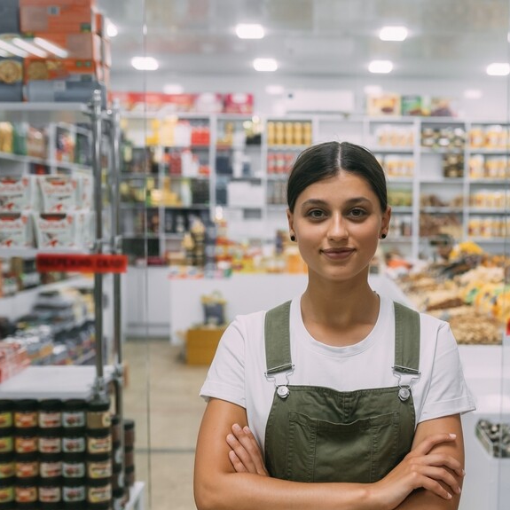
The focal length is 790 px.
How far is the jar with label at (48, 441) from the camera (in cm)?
255.5
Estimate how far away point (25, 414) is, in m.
2.559
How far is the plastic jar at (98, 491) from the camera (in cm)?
259.2
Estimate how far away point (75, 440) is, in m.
2.561
